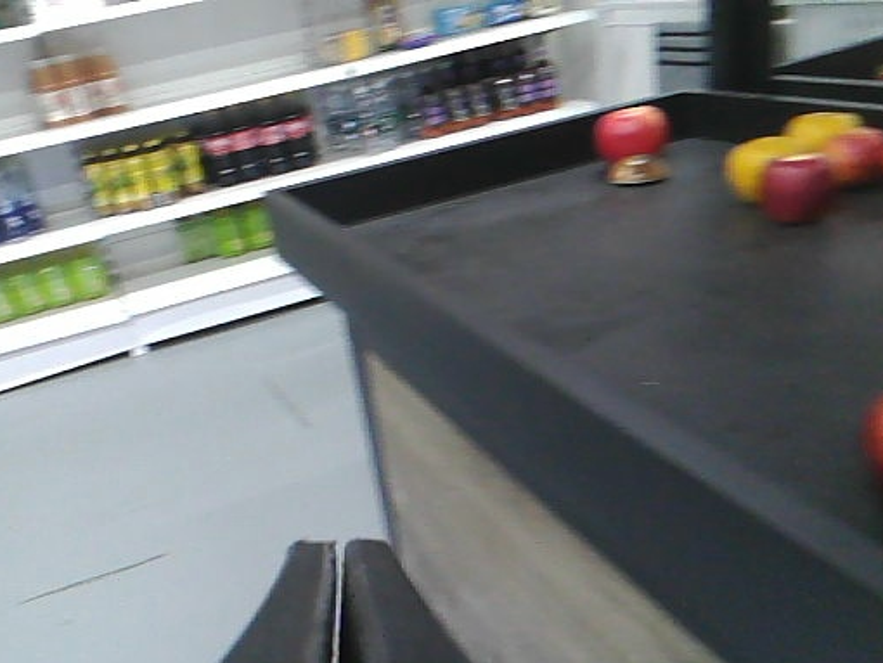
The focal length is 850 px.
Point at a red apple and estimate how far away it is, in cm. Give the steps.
Pixel: (636, 130)
Edges: (594, 140), (668, 124)
Size in the image = sqrt((668 - 594)**2 + (140 - 124)**2) = 76 px
Real size ~ 10.5 cm
Distance = focal length * real size / size in the image = 850 * 10.5 / 76 = 117.4 cm
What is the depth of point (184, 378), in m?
2.632
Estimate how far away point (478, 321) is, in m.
0.688
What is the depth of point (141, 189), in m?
2.841
